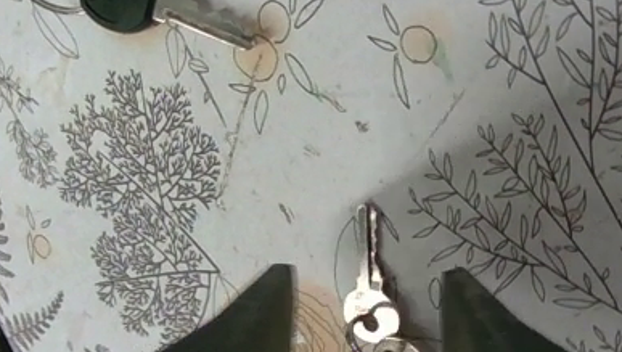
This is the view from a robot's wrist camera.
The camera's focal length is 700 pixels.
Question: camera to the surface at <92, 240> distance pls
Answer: About 213 mm from the camera.

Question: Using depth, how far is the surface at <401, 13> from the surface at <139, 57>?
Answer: Roughly 75 mm.

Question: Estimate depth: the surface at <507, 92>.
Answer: About 143 mm from the camera.

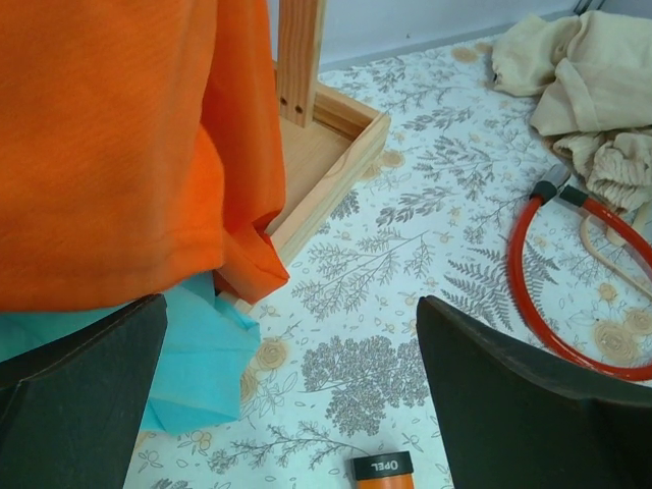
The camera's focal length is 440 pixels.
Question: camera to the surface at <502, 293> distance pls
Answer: About 455 mm from the camera.

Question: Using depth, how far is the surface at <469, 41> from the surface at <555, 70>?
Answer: Roughly 154 mm.

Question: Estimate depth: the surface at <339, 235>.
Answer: About 473 mm from the camera.

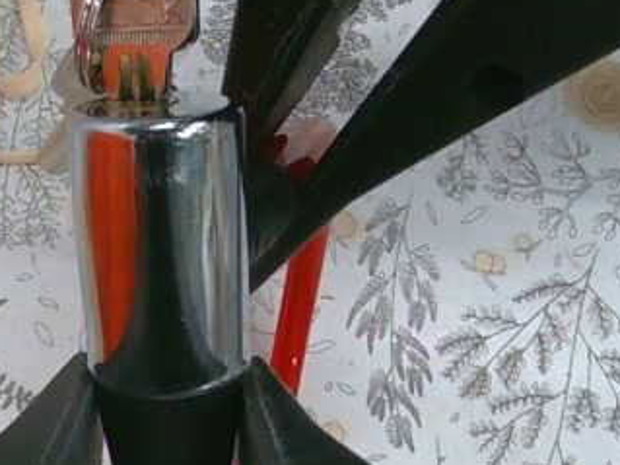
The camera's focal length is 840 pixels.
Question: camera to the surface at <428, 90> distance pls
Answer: About 134 mm from the camera.

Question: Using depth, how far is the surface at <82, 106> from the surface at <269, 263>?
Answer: Roughly 68 mm.

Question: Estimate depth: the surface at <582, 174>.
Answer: About 390 mm from the camera.

